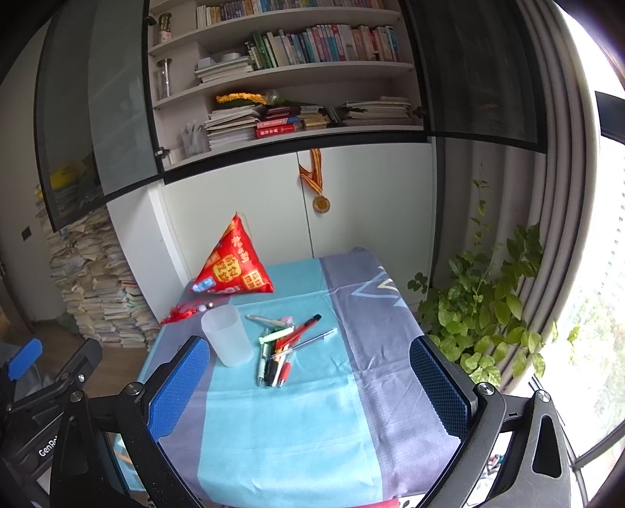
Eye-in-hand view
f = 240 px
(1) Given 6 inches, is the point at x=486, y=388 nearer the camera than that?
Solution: yes
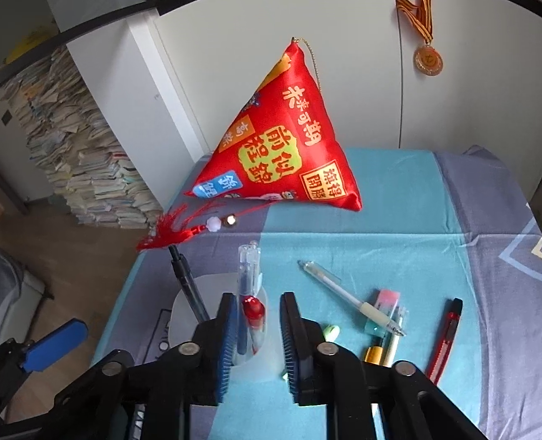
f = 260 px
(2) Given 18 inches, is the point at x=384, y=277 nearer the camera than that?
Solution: yes
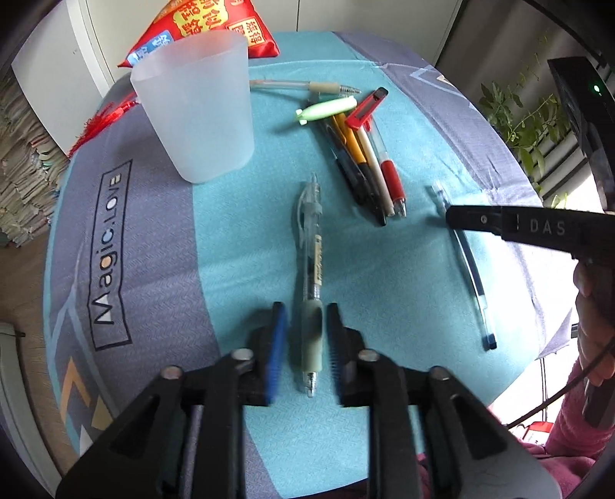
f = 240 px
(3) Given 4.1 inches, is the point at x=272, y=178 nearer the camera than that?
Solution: no
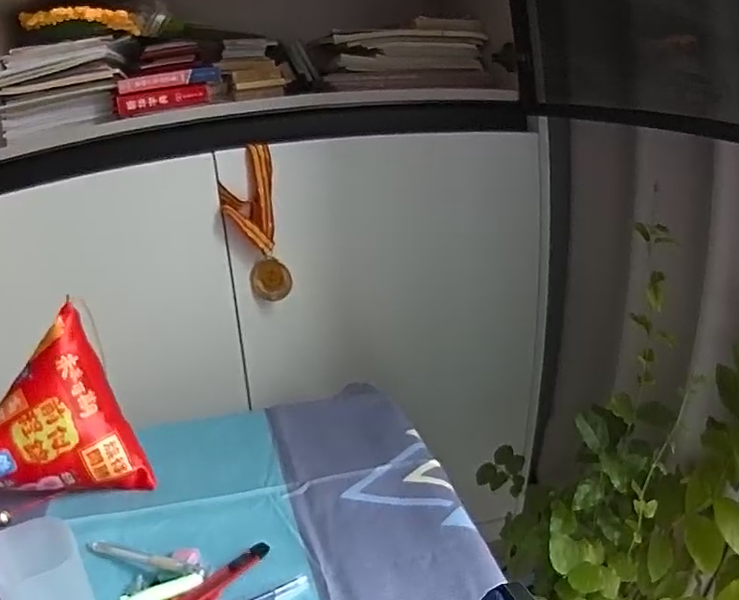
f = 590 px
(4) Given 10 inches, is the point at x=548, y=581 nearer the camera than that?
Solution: no
